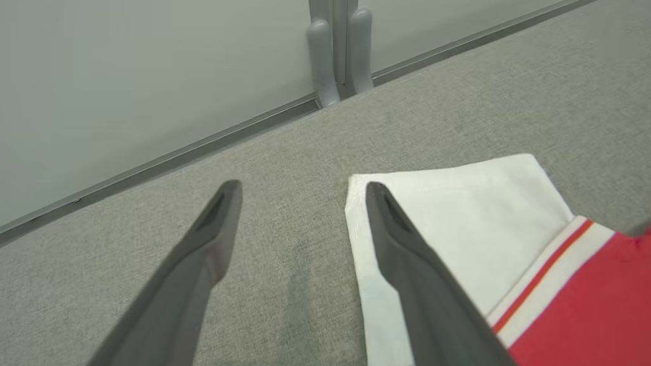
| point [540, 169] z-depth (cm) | 22 |
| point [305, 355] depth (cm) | 18 |
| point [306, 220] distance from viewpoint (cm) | 22 |
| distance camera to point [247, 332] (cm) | 18 |
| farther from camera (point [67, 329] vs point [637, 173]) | point [637, 173] |
